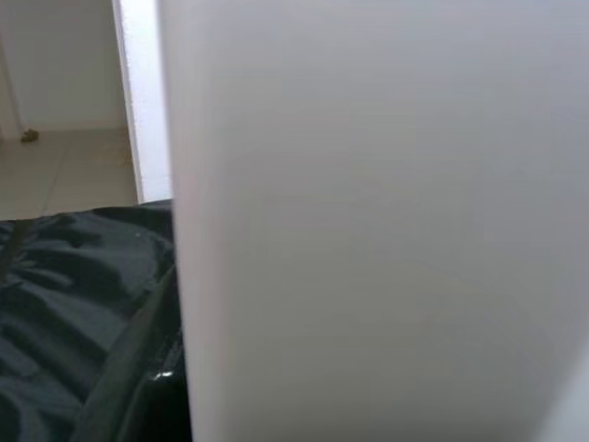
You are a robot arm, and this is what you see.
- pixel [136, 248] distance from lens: 40.2 cm
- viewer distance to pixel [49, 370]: 25.2 cm
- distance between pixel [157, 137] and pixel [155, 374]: 48.2 cm
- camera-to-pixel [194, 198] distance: 4.5 cm
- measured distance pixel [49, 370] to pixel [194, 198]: 26.4 cm
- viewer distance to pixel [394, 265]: 4.8 cm
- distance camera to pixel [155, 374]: 5.6 cm
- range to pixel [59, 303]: 31.4 cm
